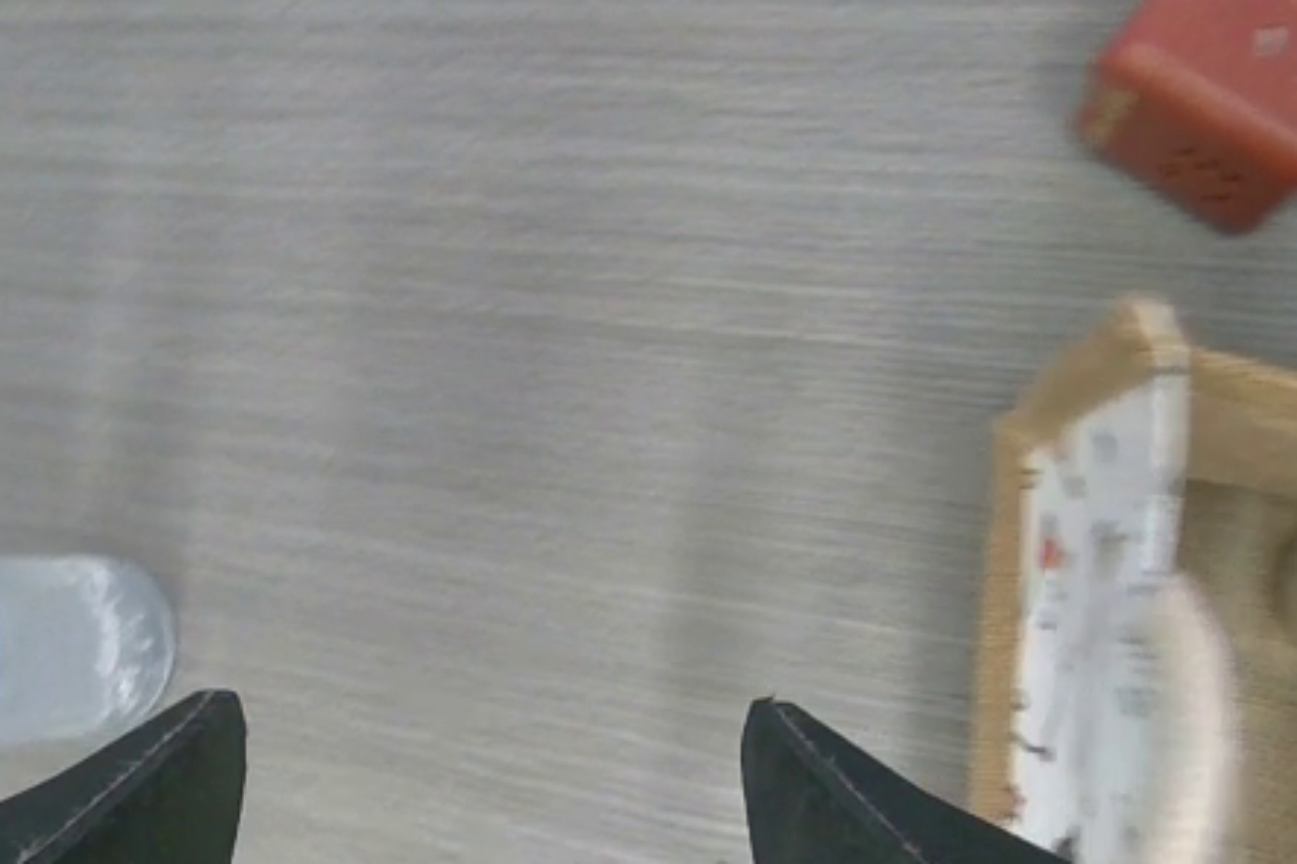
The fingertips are 22.0 centimeters off the work surface.
